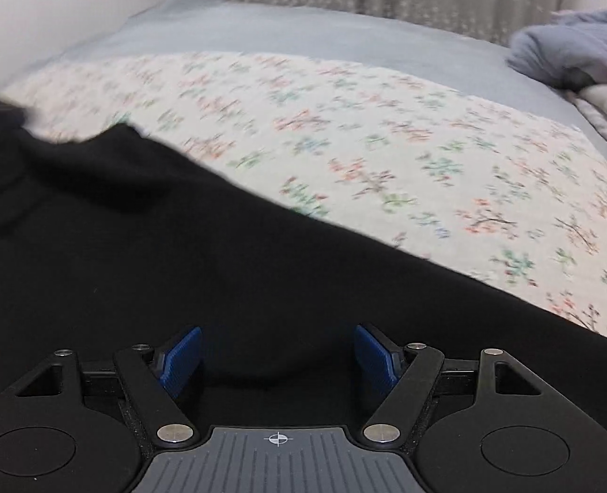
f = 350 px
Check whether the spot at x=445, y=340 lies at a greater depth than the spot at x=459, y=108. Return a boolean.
False
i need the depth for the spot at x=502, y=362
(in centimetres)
8.0
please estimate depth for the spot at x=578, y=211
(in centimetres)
26.6
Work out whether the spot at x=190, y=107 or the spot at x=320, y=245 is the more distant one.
spot at x=190, y=107
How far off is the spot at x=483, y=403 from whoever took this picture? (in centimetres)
6.3
